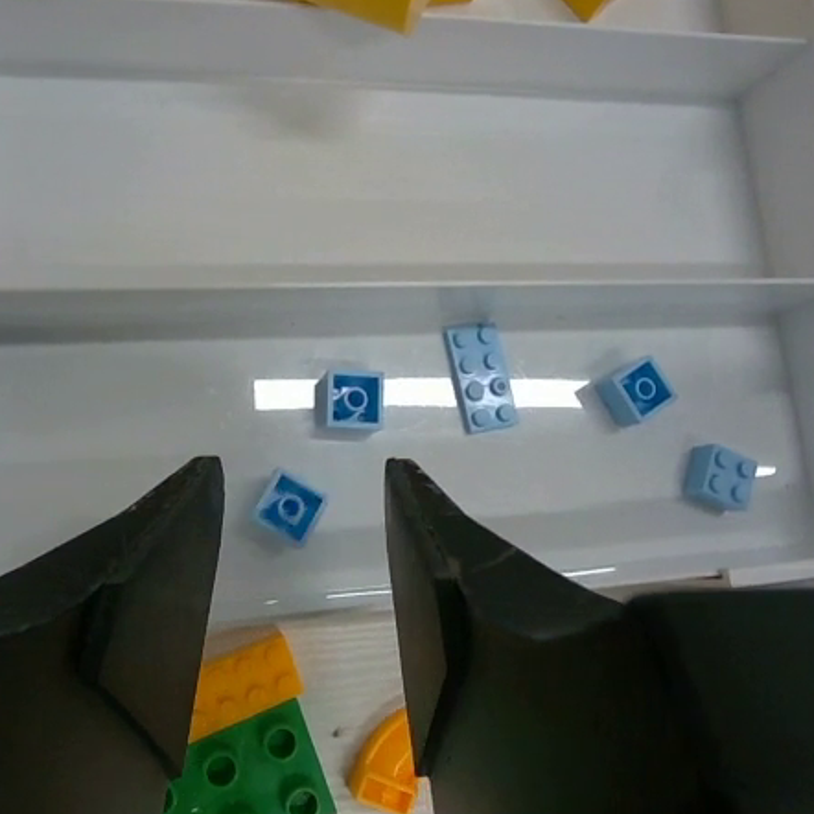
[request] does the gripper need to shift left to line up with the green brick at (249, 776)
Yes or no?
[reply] Yes
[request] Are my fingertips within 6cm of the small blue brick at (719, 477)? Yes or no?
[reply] No
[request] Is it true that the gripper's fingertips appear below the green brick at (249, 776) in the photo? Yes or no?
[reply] No
